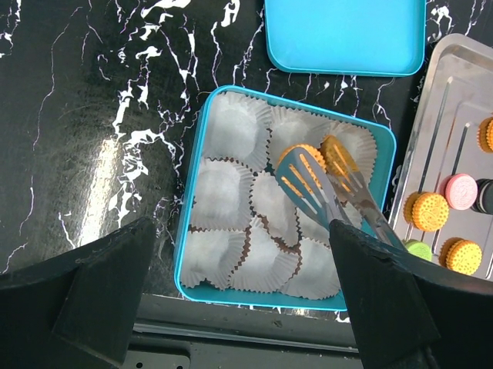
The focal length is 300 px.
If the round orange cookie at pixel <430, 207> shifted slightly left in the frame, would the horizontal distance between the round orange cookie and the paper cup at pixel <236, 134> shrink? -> Yes.
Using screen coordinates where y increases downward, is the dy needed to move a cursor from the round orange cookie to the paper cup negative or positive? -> Negative.
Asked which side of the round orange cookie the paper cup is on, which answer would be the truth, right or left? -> Left.
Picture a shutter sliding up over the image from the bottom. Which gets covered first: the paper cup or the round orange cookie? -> The round orange cookie.
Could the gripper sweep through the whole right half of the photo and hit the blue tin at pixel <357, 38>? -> Yes.
